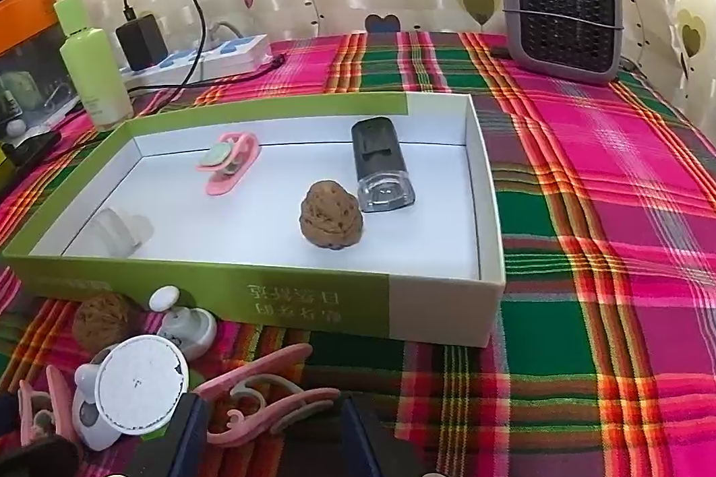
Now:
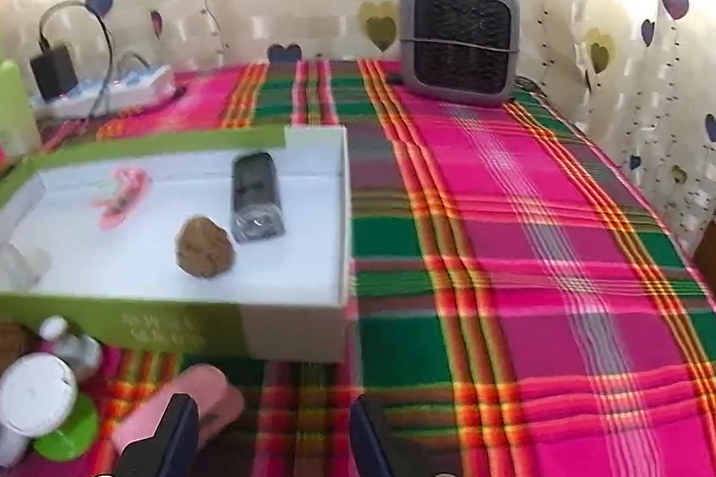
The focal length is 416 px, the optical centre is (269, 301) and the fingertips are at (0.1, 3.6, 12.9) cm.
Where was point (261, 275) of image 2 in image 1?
[394, 248]
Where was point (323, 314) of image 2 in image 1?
[479, 291]
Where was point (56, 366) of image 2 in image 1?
[168, 353]
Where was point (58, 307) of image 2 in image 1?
[167, 275]
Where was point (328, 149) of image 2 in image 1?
[454, 117]
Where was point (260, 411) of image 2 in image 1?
[400, 399]
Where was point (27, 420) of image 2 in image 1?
[134, 418]
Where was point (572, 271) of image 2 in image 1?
[696, 263]
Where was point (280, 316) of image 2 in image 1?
[431, 291]
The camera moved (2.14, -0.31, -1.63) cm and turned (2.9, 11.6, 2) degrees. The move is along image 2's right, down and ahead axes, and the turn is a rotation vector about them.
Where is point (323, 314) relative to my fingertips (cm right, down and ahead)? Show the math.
In image 1: (479, 291)
Lens distortion: too large to triangulate
Depth by eye ≈ 14.4 cm
Right of the camera = (x - centre x) · depth / focal length = (323 - 269) · 14.4 / 416 = 1.9 cm
Down from the camera = (y - centre y) · depth / focal length = (314 - 301) · 14.4 / 416 = 0.5 cm
From the fingertips = (right, down, depth) - fingertips = (1.9, 0.5, 14.4) - (0.1, 3.6, 12.9) = (1.8, -3.1, 1.5) cm
Would closing now pinch that exact spot? no
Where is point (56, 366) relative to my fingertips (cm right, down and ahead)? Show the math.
In image 1: (168, 353)
Lens distortion: too large to triangulate
Depth by eye ≈ 13.9 cm
Right of the camera ≈ -7.9 cm
Down from the camera ≈ 2.5 cm
From the fingertips = (right, down, depth) - fingertips = (-7.9, 2.5, 13.9) - (0.1, 3.6, 12.9) = (-8.0, -1.1, 1.0) cm
Would closing now pinch that exact spot? no
